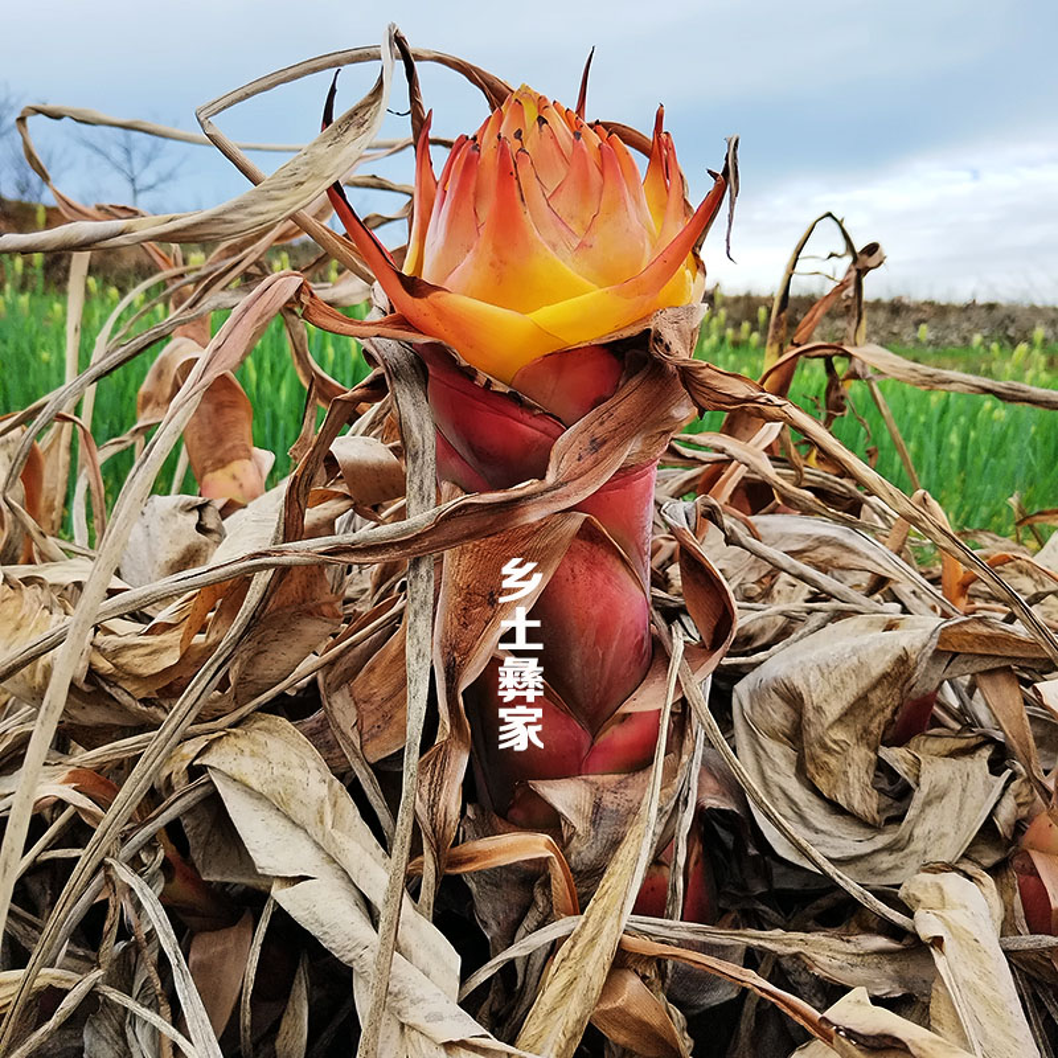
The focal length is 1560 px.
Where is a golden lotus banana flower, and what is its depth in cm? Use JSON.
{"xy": [540, 237], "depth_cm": 86.1}
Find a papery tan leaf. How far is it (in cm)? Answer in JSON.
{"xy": [816, 952], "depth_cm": 102.3}
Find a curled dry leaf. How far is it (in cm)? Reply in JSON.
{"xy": [845, 750], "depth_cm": 112.8}
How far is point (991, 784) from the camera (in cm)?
114.7
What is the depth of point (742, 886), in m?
1.130
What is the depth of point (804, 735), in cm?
113.9
